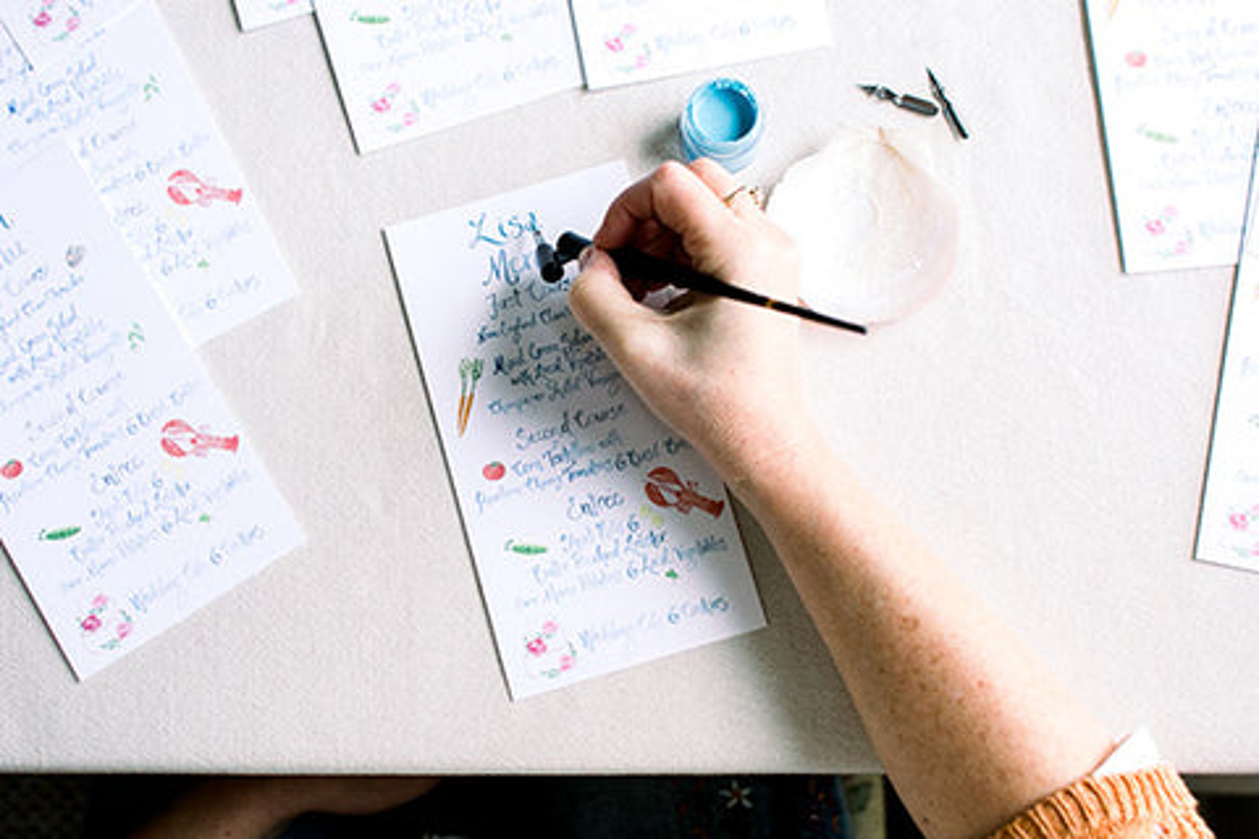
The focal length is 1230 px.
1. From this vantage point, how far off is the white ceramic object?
516 mm.
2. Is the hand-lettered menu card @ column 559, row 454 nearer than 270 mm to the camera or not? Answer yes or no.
No.
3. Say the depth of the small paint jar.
514 mm.
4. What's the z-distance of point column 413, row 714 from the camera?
499 mm.
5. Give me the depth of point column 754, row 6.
528 mm.
